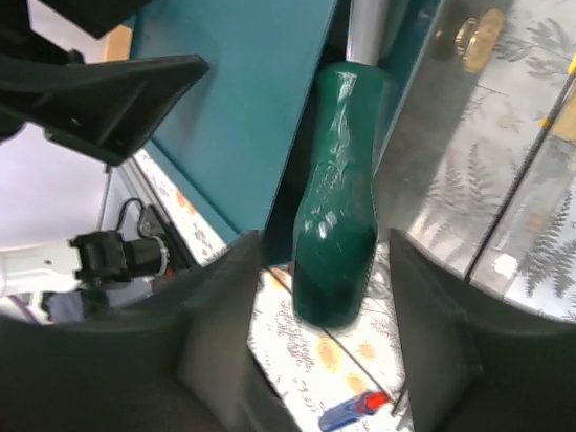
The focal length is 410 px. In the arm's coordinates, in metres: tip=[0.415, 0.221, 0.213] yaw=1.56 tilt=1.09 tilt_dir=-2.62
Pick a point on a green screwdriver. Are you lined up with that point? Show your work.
Green screwdriver: at (335, 219)
Where the gripper would land if lowered vertically: (324, 237)
Gap right in the picture: about 0.012 m
Gap up in the picture: about 0.008 m
Picture right, in the arm's axes = (cos(yaw), sin(yaw)) = (cos(1.56), sin(1.56)) = (0.011, 1.000)
Picture up, in the arm's axes = (-sin(yaw), cos(yaw)) = (-1.000, 0.011)
Move = gap right * picture right + gap up * picture up = 0.012 * (0.011, 1.000) + 0.008 * (-1.000, 0.011) = (-0.008, 0.012) m
Goal = tip + move = (0.415, 0.221) + (-0.008, 0.012) = (0.407, 0.233) m
Distance to move = sqrt((-0.008)^2 + 0.012^2) = 0.014 m
Lined up (within 0.02 m)? 0.014 < 0.02, so yes
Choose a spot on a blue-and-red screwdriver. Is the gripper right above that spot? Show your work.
Blue-and-red screwdriver: at (366, 405)
Where the gripper would land if lowered vertically: (324, 237)
Gap right in the picture: about -0.134 m (measured in the arm's xy plane; from this camera angle, the point appears right of the landing spot)
Gap up in the picture: about -0.182 m
Picture right, in the arm's axes = (cos(yaw), sin(yaw)) = (cos(1.56), sin(1.56)) = (0.011, 1.000)
Picture up, in the arm's axes = (-sin(yaw), cos(yaw)) = (-1.000, 0.011)
Move = gap right * picture right + gap up * picture up = -0.134 * (0.011, 1.000) + (-0.182) * (-1.000, 0.011) = (0.181, -0.136) m
Goal = tip + move = (0.415, 0.221) + (0.181, -0.136) = (0.596, 0.085) m
Distance to move = sqrt(0.181^2 + (-0.136)^2) = 0.226 m
Lined up (within 0.02 m)? 0.226 >= 0.02, so no
